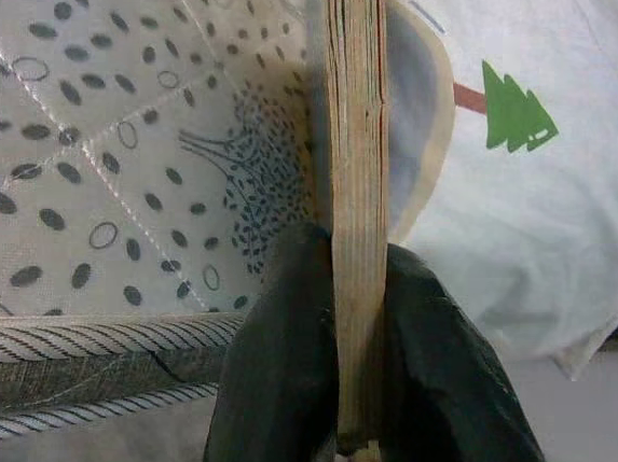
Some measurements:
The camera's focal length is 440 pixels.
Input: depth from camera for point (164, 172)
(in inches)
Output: About 6.6 inches
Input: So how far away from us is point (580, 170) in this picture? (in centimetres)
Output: About 20.7 centimetres
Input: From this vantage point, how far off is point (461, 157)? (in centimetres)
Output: About 19.5 centimetres
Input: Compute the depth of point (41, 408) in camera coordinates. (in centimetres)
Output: About 13.5 centimetres
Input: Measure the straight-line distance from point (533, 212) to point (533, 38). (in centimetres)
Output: About 7.9 centimetres
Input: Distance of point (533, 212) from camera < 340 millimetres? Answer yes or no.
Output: Yes
